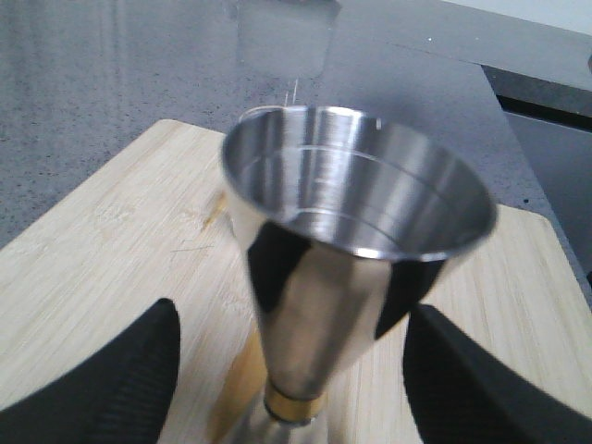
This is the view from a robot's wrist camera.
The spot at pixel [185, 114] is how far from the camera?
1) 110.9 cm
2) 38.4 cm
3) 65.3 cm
2
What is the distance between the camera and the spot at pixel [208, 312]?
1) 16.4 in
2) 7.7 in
2
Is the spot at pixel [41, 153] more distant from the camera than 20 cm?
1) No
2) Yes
2
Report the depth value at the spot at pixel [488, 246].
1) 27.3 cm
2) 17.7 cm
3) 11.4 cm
1
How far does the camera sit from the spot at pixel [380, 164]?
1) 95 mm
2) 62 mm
1
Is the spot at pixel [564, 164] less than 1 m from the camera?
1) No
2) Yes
2
